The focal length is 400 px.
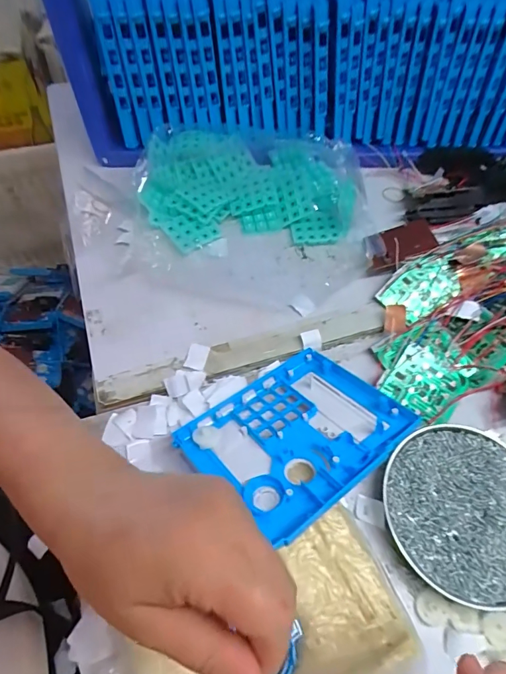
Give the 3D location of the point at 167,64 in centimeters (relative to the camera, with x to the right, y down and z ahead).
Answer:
(-10.0, -31.9, 47.2)

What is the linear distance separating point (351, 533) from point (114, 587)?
0.203 metres

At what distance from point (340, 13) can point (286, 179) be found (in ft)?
0.562

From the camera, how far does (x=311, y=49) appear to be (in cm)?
46.2

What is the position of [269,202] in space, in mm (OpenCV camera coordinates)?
(21, -165, 494)

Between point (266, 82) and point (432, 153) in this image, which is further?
point (432, 153)

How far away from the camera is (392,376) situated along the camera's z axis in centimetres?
39.0

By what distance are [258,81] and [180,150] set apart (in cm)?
12.7

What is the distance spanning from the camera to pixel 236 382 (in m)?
0.401

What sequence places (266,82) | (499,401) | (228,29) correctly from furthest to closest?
1. (266,82)
2. (228,29)
3. (499,401)

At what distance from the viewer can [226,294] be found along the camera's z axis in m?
0.444

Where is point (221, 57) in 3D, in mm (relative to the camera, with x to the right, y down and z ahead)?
(-36, -317, 457)

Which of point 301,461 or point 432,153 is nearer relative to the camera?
point 301,461

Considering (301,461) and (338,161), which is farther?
(338,161)

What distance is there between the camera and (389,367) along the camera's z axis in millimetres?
392

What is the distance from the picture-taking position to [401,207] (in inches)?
21.12

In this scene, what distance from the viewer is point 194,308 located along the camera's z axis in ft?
1.445

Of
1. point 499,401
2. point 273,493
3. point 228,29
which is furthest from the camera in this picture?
point 228,29

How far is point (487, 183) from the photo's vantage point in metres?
0.562

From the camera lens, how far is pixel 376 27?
0.450m

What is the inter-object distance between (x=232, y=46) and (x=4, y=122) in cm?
118.1

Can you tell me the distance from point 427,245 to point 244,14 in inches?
12.40

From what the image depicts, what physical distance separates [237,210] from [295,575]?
0.393 m
